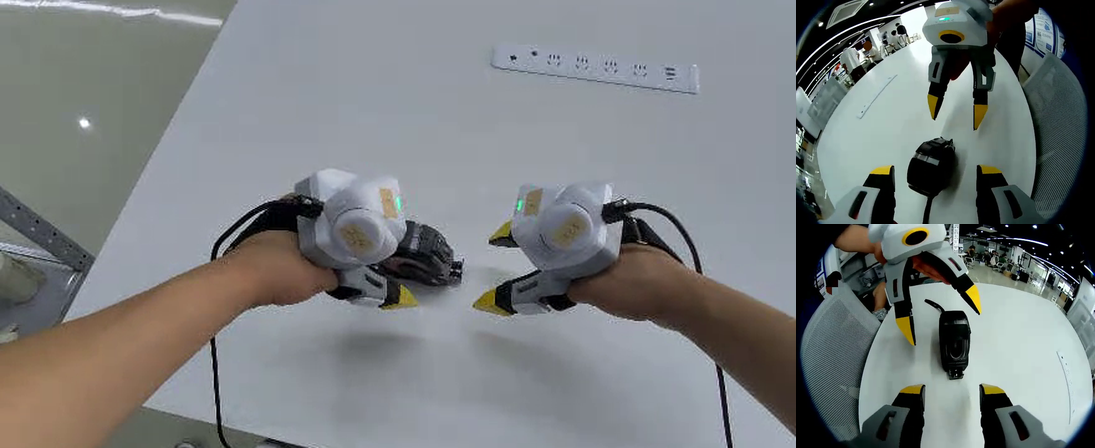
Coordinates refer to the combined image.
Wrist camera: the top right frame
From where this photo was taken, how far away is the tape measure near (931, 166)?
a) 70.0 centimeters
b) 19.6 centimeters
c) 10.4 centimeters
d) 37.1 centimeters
c) 10.4 centimeters
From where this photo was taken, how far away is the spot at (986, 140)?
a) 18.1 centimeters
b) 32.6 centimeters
a) 18.1 centimeters
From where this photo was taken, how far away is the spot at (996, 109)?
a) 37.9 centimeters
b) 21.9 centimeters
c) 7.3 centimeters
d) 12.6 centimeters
b) 21.9 centimeters
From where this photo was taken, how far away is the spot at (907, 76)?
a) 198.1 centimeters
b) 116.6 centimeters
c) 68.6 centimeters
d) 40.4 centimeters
d) 40.4 centimeters
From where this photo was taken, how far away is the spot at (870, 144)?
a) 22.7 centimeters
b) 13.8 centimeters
a) 22.7 centimeters
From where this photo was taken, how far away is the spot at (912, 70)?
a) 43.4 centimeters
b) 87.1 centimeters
a) 43.4 centimeters
